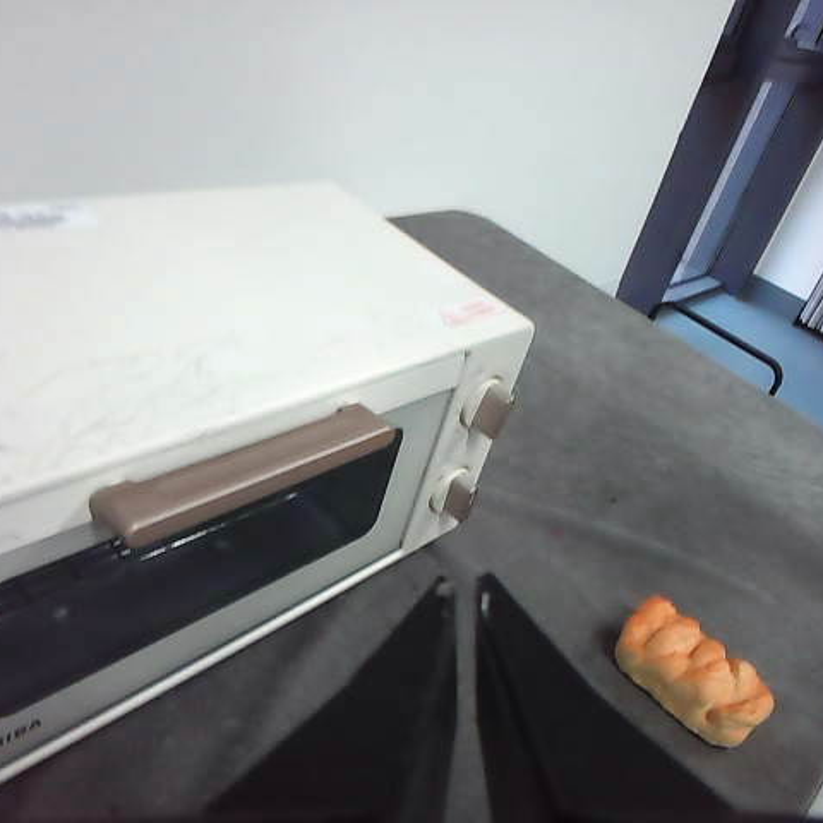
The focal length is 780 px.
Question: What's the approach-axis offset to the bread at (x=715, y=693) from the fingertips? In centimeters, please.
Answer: Approx. 30.4 centimeters.

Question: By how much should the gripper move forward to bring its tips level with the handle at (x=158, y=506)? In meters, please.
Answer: Approx. 0.158 meters.

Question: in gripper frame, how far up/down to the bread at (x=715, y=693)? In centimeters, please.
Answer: Down 27.6 centimeters.

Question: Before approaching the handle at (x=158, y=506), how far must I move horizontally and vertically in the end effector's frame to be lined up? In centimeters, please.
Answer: Left 11.7 centimeters, down 6.5 centimeters.

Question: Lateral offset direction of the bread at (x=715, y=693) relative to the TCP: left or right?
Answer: Right.

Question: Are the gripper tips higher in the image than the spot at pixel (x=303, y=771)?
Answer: Yes.

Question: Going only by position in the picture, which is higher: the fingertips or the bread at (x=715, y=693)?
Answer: The fingertips.

